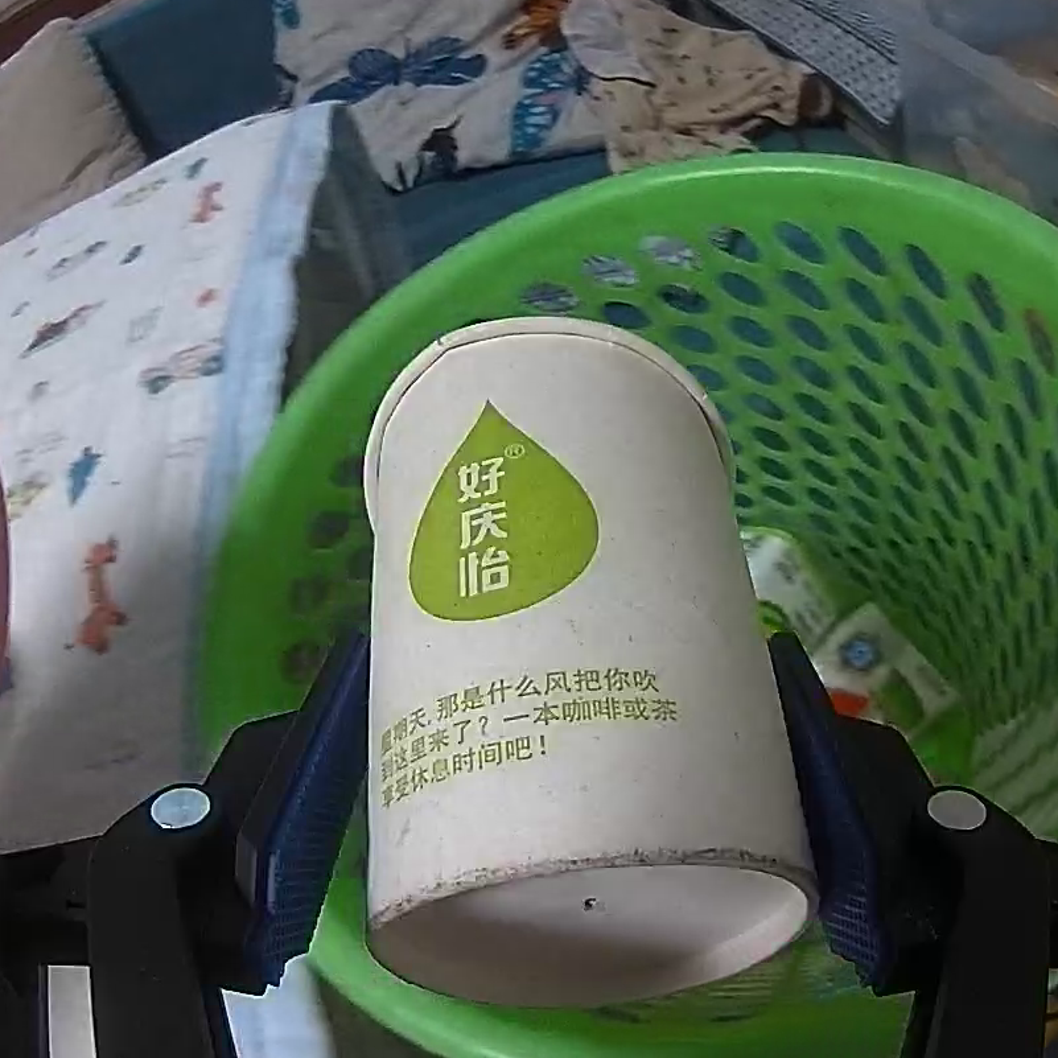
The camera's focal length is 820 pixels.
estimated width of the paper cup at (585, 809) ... 2 inches
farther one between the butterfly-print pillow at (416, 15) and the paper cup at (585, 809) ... the butterfly-print pillow
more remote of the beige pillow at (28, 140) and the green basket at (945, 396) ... the beige pillow
